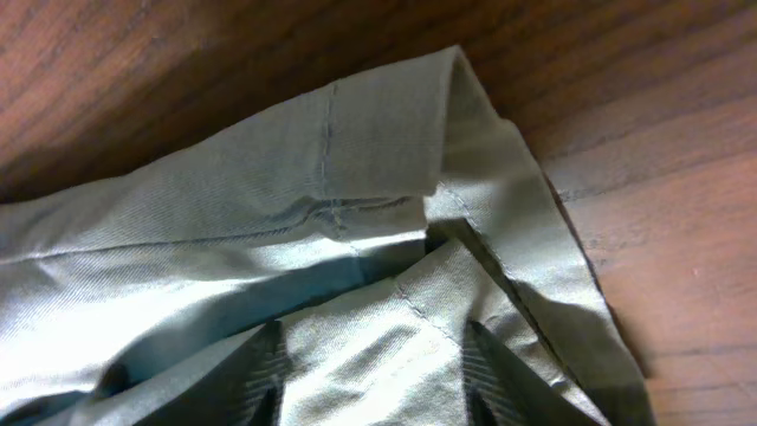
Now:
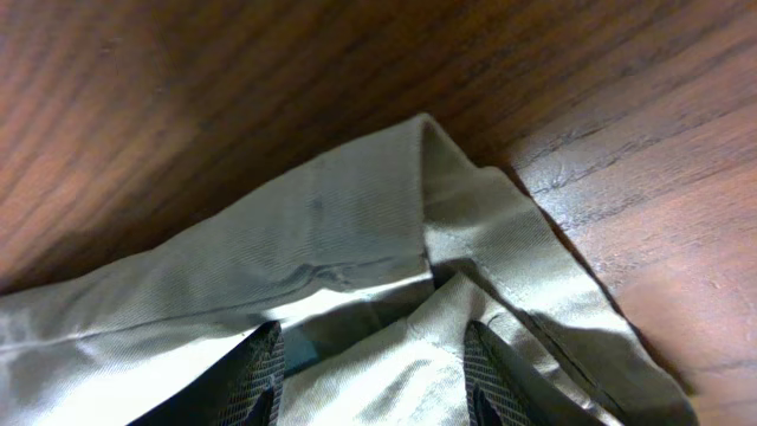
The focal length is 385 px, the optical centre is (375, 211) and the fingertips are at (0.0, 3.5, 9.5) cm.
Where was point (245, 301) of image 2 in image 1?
[231, 233]
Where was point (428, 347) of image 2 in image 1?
[413, 312]
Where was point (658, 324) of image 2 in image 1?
[632, 307]
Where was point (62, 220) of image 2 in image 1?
[28, 132]
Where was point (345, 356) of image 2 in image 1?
[325, 308]
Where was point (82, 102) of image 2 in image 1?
out of view
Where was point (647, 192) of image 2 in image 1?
[651, 170]
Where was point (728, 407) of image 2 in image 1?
[677, 392]
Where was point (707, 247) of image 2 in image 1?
[696, 234]
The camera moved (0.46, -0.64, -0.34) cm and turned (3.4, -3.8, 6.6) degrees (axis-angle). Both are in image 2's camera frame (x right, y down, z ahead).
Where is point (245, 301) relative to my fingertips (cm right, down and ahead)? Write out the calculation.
In image 1: (231, 233)
Lens distortion: small
Without the rotation = (231, 233) rotated by (-3.4, 3.8, -6.6) degrees = (263, 270)
Disparity in y = 270 − 301 = -31 px
Pixels from centre = 270 − 211 = 59 px
Depth = (focal length × move down − pixels from centre × move ahead) ÷ disparity = (385 × (-0.64) − 59 × (-0.34)) ÷ (-31) = (-246.4 − (-20.06)) ÷ (-31) = -226.34 ÷ (-31) = 7.3 cm
Right of the camera = (x − centre x) × depth ÷ focal length = (245 − 375) × 7.3 ÷ 385 = -2.5 cm
Down from the camera = (y − centre y) × depth ÷ focal length = (301 − 211) × 7.3 ÷ 385 = 1.7 cm
From the fingertips = (right, down, depth) − fingertips = (-2.5, 1.7, 7.3) − (0.0, 3.5, 9.5) = (-2.5, -1.8, -2.2) cm
Would the fingertips close on that exact spot? no
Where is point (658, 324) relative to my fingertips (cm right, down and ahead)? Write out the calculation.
In image 1: (632, 307)
Lens distortion: small
Without the rotation = (632, 307) rotated by (-3.4, 3.8, -6.6) degrees = (686, 303)
Disparity in x = 686 − 658 = 28 px
Pixels from centre = 686 − 375 = 311 px
Depth = (focal length × move right − pixels from centre × move ahead) ÷ disparity = (385 × 0.46 − 311 × (-0.34)) ÷ 28 = (177.1 − (-105.74)) ÷ 28 = 282.84 ÷ 28 = 10.1 cm
Right of the camera = (x − centre x) × depth ÷ focal length = (658 − 375) × 10.1 ÷ 385 = 7.4 cm
Down from the camera = (y − centre y) × depth ÷ focal length = (324 − 211) × 10.1 ÷ 385 = 3.0 cm
From the fingertips = (right, down, depth) − fingertips = (7.4, 3.0, 10.1) − (0.0, 3.5, 9.5) = (7.4, -0.5, 0.6) cm
Would the fingertips close on that exact spot? no
